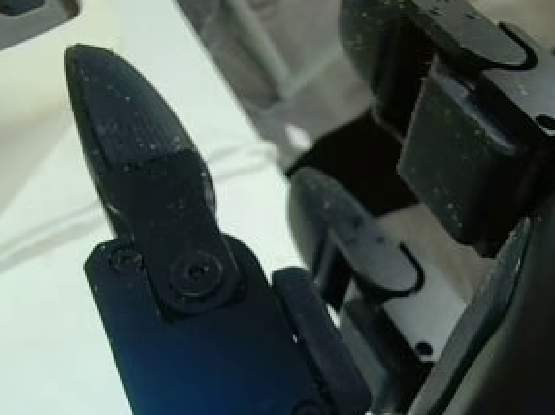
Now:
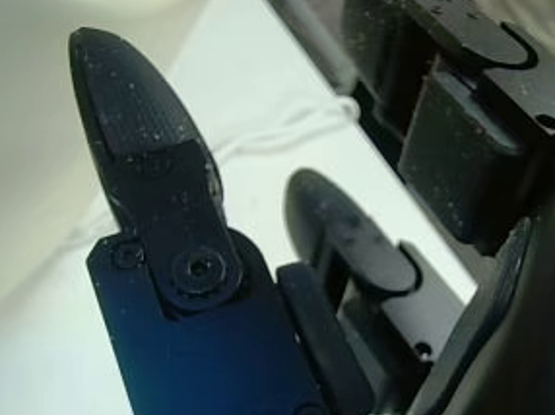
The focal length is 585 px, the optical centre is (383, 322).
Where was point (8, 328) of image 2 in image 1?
out of view
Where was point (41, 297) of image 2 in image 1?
out of view
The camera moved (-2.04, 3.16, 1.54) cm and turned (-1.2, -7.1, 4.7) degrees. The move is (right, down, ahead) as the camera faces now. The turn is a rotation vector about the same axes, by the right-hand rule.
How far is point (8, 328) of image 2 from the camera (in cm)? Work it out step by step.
Match in image 1: out of view, so can't triangulate
Estimated depth ~ 24.6 cm
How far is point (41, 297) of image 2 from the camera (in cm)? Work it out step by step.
Match in image 1: out of view, so can't triangulate
Estimated depth ~ 26.4 cm
